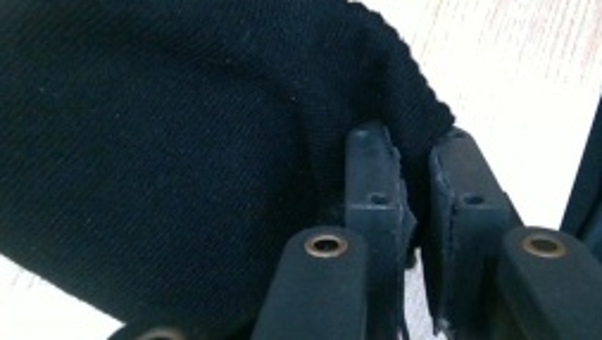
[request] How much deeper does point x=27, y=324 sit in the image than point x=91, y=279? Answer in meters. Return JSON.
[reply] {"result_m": 0.044}
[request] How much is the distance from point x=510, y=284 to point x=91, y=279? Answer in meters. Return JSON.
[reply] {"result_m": 0.061}
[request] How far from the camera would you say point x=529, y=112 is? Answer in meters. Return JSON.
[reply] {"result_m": 0.135}
